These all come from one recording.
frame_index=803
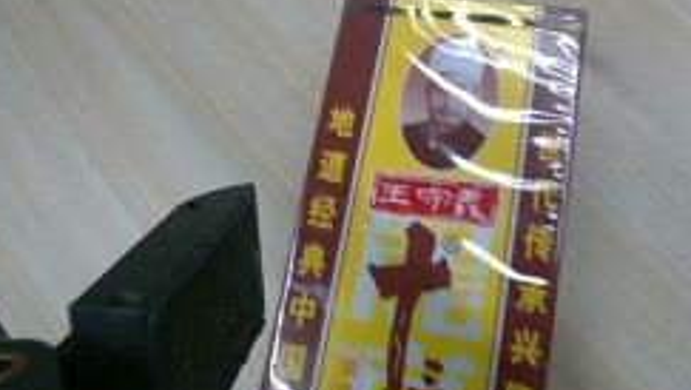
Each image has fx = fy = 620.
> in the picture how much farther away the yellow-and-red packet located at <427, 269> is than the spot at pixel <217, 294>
About 4.8 cm.
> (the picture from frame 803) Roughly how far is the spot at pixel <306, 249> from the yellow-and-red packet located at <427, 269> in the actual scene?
approx 2.7 cm
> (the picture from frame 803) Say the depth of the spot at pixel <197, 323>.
The depth is 7.7 cm.
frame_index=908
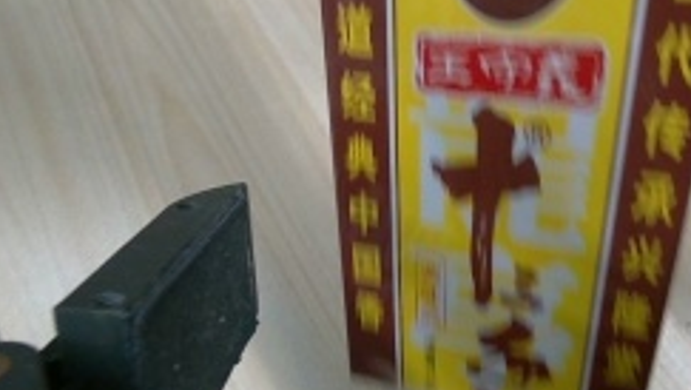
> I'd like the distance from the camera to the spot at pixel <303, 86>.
That's 20.7 cm.
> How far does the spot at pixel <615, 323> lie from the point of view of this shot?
About 9.9 cm from the camera.
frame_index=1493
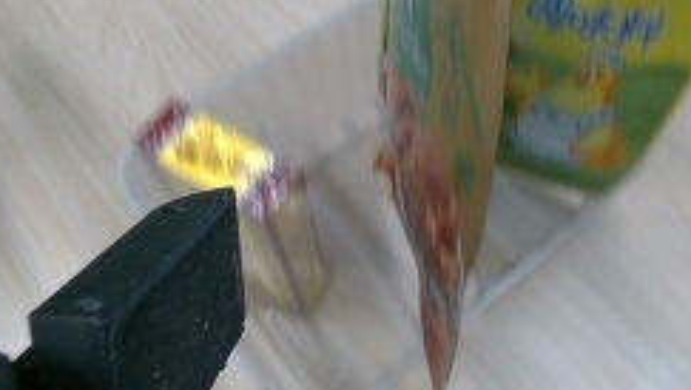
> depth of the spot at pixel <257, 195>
21.9 cm from the camera.
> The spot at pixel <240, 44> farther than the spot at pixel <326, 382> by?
Just about 10.1 cm.
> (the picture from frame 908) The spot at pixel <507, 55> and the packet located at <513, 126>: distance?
1.1 cm
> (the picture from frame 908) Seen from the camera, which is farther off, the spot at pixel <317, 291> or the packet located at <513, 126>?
I'd go with the spot at pixel <317, 291>.
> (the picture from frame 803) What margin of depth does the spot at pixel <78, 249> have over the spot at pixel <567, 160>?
Close to 4.7 cm.
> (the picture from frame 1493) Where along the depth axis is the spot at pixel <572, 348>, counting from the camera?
30.9 cm from the camera.
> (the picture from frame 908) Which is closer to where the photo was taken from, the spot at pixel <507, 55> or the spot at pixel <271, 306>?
the spot at pixel <507, 55>
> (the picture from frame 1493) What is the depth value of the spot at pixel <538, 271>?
Close to 32.9 cm.
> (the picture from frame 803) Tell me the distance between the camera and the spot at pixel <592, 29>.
Approximately 16.0 cm.
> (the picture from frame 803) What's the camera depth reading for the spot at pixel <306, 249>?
13.8 cm, roughly.
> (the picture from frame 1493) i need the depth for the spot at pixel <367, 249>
I'd estimate 34.1 cm.
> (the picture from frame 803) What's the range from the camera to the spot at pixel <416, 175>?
13.7 cm or so.
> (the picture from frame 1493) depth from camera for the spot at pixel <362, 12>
Around 30.4 cm.
